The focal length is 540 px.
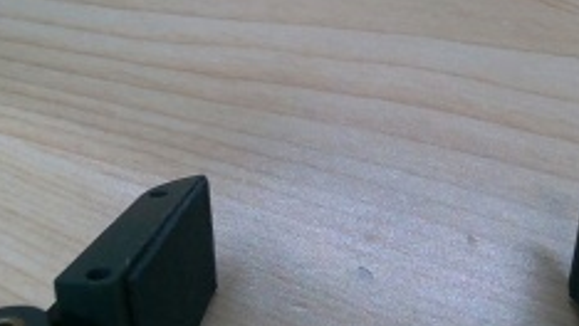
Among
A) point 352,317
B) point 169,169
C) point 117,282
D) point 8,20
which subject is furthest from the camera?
point 8,20

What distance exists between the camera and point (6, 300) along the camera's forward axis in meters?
0.107

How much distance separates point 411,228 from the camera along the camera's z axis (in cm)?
10.6

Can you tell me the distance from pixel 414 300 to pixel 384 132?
3.9 centimetres

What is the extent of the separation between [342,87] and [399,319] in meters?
0.056

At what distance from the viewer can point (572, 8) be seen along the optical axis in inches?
5.30

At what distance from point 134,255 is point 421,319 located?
0.179 feet

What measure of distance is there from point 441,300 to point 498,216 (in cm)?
2.2

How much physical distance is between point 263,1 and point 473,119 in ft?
0.208

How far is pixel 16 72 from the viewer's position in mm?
139

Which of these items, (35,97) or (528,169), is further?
(35,97)

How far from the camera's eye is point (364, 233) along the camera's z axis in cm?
10.7

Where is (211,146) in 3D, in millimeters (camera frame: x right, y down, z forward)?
(-17, -3, 122)

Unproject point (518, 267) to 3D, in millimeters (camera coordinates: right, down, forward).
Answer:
(45, 20, 99)

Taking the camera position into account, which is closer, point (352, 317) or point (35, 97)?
point (352, 317)

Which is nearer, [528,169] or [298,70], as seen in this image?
[528,169]

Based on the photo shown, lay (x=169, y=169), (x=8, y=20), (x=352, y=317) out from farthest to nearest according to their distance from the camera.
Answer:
(x=8, y=20) > (x=169, y=169) > (x=352, y=317)

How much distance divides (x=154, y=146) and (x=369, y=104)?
0.161 feet

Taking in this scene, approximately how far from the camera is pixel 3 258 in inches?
4.42

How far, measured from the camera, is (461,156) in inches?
4.50

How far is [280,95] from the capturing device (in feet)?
0.418

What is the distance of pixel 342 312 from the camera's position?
99mm

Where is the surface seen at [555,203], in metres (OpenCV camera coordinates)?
(0.055, 0.008, 0.106)
